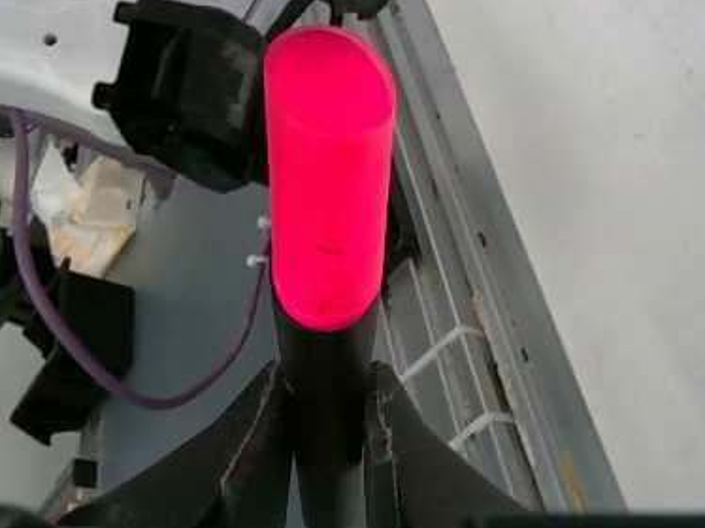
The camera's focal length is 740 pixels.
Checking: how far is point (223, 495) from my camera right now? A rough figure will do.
3 in

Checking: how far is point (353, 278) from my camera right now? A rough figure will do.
4 in

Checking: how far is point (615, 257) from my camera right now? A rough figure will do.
11 in

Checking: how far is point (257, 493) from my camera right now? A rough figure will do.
3 in

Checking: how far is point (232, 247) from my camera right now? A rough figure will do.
24 in

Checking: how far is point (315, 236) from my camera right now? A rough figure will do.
4 in

